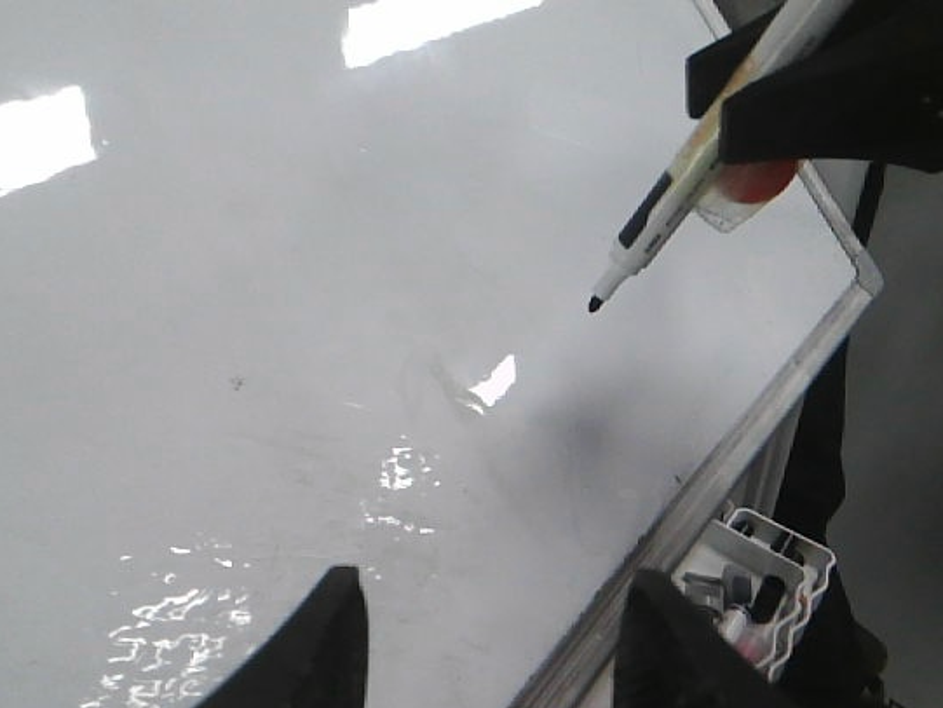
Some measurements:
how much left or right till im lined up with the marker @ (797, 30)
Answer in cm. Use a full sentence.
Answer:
I need to move sideways to line up with the marker @ (797, 30), and the move is 8.6 cm to the right.
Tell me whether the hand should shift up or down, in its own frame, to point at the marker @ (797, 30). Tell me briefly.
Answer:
It's up in the gripper's frame.
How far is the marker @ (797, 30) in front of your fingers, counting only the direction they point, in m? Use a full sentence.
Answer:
Ignoring sideways offset, the marker @ (797, 30) is ahead of the fingertips along the approach axis by 0.161 m.
